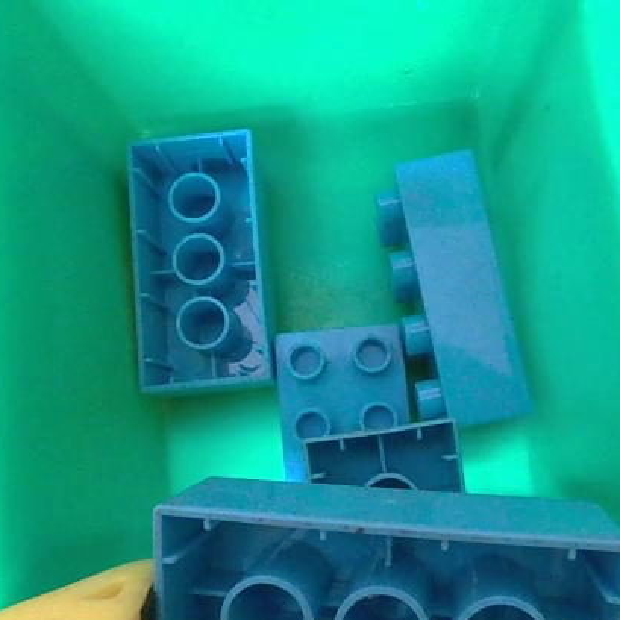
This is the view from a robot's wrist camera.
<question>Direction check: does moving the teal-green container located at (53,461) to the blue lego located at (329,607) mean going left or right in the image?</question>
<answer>Right</answer>
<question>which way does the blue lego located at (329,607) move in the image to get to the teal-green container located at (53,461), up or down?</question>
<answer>Up</answer>
